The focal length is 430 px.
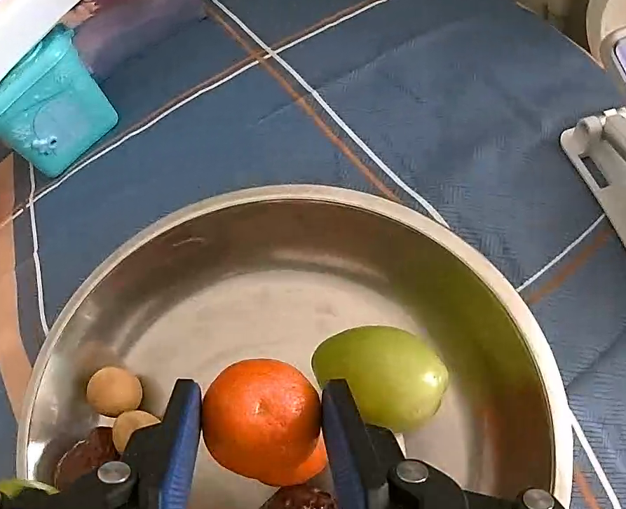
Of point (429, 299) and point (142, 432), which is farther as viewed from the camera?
point (429, 299)

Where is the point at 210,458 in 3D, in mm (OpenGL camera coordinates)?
(-43, -90, -170)

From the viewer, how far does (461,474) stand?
0.481ft

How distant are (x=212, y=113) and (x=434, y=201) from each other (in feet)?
0.482

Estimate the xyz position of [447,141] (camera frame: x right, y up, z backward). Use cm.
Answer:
(7.2, 6.0, -21.6)

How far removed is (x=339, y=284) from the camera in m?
0.188

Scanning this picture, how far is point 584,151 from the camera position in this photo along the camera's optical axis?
7.74 inches

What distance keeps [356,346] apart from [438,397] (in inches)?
1.38

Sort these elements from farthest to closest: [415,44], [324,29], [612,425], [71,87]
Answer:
1. [324,29]
2. [415,44]
3. [71,87]
4. [612,425]

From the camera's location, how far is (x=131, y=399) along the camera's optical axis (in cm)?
17.2

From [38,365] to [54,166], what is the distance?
15.5 centimetres

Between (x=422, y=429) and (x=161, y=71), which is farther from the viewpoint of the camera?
(x=161, y=71)

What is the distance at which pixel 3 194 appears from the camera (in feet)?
0.899

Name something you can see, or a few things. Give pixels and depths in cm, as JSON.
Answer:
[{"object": "green fruit", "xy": [381, 374], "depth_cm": 14.2}, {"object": "orange", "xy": [259, 419], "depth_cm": 10.6}]

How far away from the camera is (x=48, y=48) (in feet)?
0.673

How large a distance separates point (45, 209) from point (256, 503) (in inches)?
8.98

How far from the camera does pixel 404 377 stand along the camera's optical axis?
140mm

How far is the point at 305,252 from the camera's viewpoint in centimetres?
19.1
